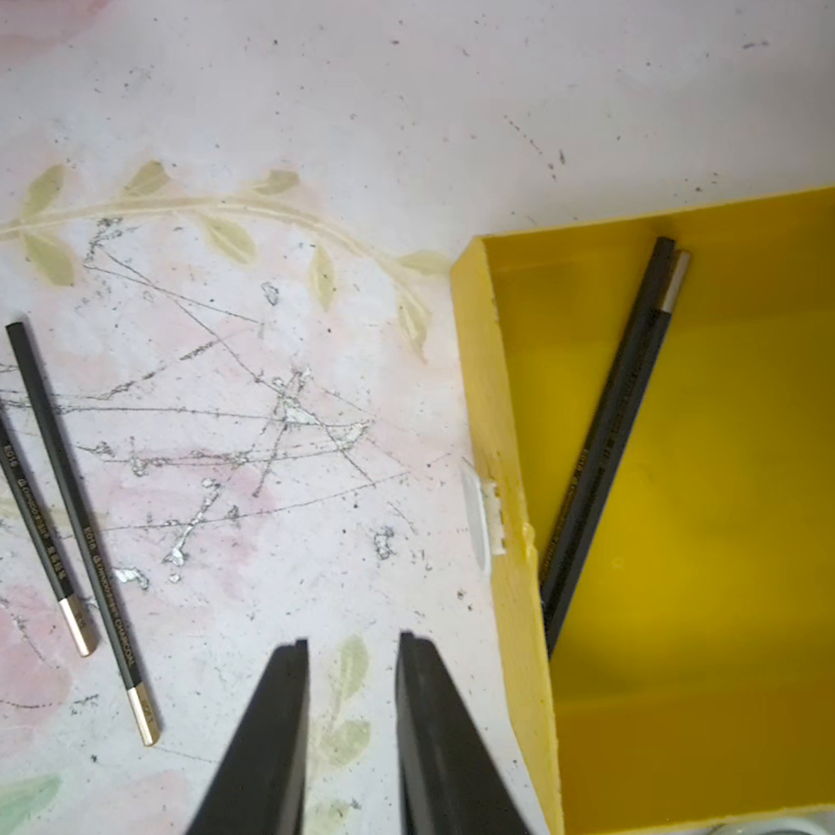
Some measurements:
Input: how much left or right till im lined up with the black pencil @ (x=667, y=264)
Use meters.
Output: 0.129 m to the right.
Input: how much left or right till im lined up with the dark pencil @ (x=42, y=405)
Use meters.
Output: 0.132 m to the left.
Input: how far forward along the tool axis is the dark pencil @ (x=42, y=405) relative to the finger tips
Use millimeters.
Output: ~143 mm.
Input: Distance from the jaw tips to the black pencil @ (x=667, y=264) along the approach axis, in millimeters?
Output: ~160 mm.
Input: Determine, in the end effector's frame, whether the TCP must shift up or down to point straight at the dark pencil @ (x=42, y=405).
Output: Down.
